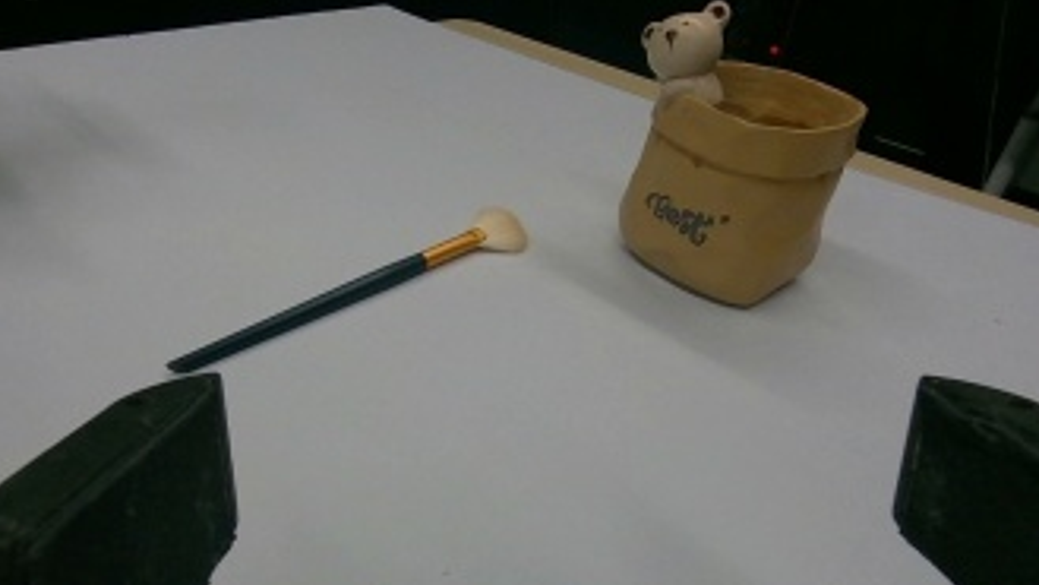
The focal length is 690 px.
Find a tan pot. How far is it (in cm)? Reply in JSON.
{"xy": [743, 156], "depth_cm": 24.6}
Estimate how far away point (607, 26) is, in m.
1.634
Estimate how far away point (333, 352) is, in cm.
24.7
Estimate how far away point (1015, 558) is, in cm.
7.1
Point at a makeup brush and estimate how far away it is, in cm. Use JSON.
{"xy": [497, 235], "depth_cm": 30.9}
